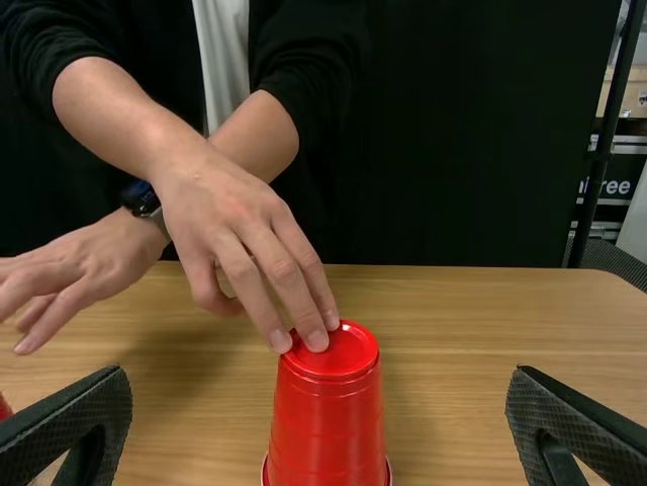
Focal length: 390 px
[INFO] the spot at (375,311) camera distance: 51.4 cm
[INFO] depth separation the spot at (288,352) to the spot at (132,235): 11.2 cm
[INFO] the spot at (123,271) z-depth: 32.5 cm
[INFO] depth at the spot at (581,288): 58.0 cm
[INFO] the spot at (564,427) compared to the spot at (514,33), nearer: The spot at (564,427)
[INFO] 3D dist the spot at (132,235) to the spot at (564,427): 34.2 cm
